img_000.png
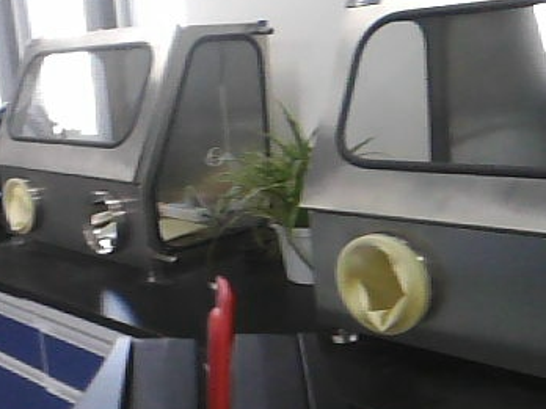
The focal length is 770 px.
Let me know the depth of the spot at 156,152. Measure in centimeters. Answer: 162.9 centimetres
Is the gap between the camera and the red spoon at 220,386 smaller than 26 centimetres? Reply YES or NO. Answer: YES
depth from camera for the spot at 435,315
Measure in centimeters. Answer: 114.8 centimetres
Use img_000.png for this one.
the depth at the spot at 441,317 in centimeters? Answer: 114.3 centimetres
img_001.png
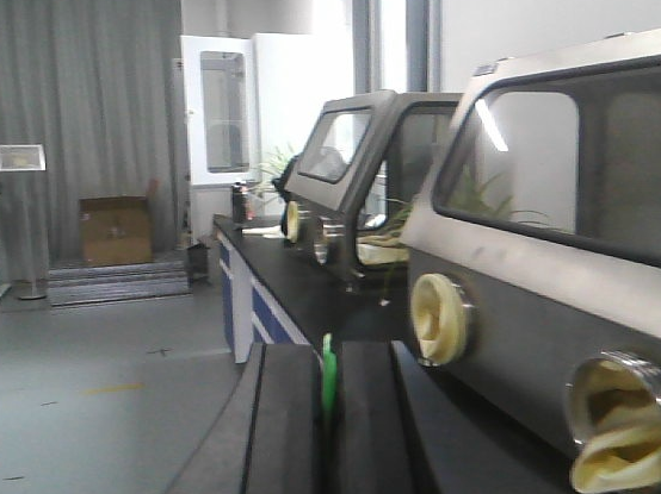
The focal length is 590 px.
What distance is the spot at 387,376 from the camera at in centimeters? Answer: 11.0 centimetres
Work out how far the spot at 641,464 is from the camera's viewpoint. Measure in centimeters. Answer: 59.4 centimetres
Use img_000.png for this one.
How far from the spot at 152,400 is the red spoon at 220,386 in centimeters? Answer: 0.9 centimetres
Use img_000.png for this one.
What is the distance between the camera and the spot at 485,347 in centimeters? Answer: 110.9 centimetres
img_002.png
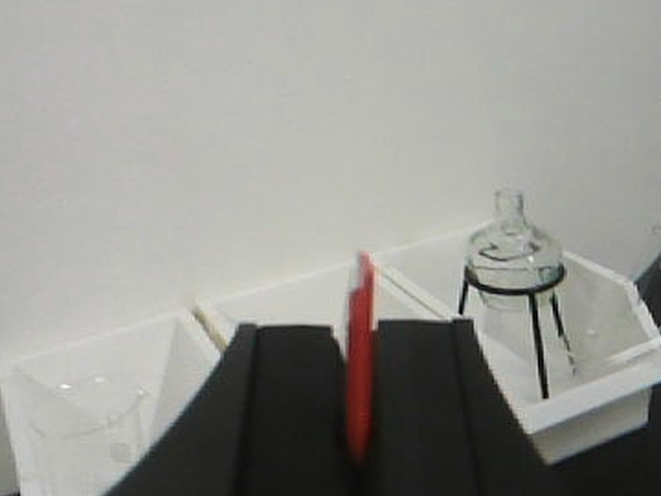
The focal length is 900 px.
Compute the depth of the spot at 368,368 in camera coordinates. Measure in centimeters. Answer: 10.5 centimetres
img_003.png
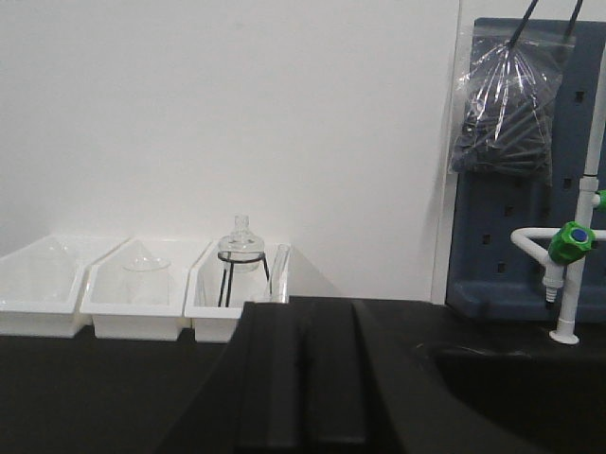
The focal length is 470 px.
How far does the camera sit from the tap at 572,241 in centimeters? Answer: 55.7 centimetres
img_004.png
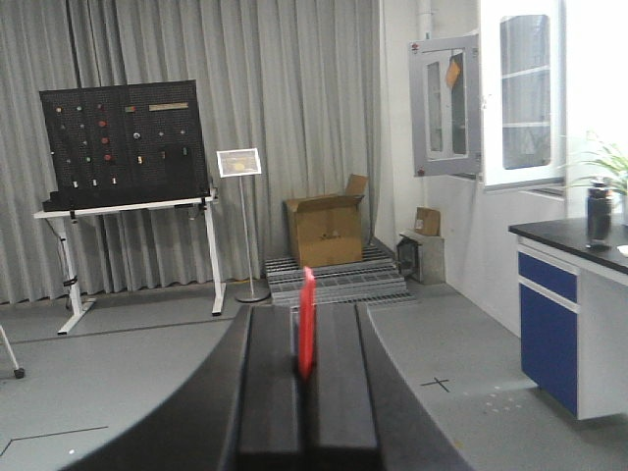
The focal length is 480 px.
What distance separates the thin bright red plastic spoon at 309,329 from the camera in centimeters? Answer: 9.1 centimetres
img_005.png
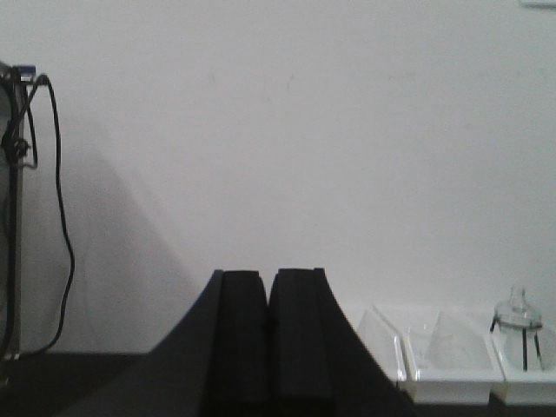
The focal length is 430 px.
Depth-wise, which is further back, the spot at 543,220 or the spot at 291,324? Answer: the spot at 543,220
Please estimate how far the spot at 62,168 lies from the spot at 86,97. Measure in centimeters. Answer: 15.8 centimetres
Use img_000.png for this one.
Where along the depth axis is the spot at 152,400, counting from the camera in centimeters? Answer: 10.3 centimetres
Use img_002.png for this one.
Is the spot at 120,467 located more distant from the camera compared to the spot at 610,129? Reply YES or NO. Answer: NO
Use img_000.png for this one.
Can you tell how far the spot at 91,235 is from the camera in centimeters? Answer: 174.9 centimetres
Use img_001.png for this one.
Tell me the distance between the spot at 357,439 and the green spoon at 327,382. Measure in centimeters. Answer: 1.4 centimetres
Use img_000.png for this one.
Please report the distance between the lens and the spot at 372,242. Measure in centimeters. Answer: 115.2 centimetres
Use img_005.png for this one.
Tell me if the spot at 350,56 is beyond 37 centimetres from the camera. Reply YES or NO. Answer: YES
